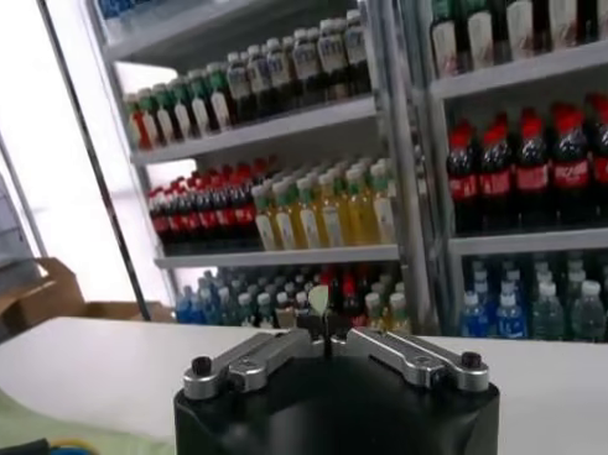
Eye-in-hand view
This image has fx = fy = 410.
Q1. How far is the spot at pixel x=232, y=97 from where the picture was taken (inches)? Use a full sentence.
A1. From the viewpoint of this photo, the spot at pixel x=232, y=97 is 45.8 inches away.

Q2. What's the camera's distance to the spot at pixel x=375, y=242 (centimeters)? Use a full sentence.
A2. Measured from the camera, the spot at pixel x=375, y=242 is 104.9 centimeters away.

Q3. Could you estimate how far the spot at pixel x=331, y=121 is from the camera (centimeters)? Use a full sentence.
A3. The camera sees the spot at pixel x=331, y=121 at a depth of 98.9 centimeters.

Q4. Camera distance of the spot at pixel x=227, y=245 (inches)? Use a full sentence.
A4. The spot at pixel x=227, y=245 has a depth from the camera of 50.8 inches.

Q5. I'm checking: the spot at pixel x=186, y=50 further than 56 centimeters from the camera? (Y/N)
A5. Y

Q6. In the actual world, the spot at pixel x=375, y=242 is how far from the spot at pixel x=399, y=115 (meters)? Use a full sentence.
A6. Measured in 3D, the distance from the spot at pixel x=375, y=242 to the spot at pixel x=399, y=115 is 0.348 meters.

